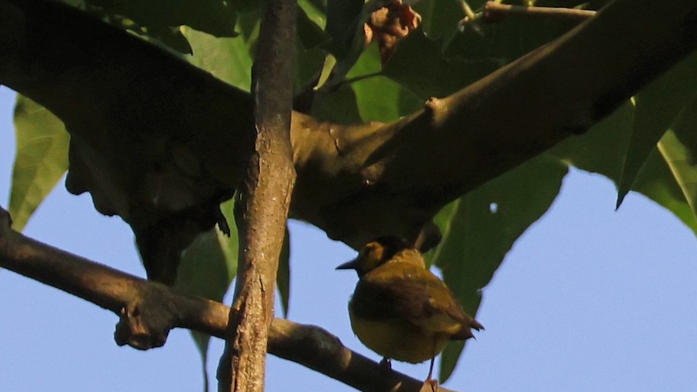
<question>i need the depth for the shaded leaf near <491, 232>
Tell me briefly.</question>
<answer>It's roughly 113.9 centimeters from the lens.</answer>
<question>the surface at <272, 97> further from lens than the sunlit leaf near <36, 159></question>
<answer>Nope.</answer>
<question>What is the distance between the camera and the bird near <404, 306>? Tell me briefly.</question>
<answer>Maybe 101.2 centimeters.</answer>
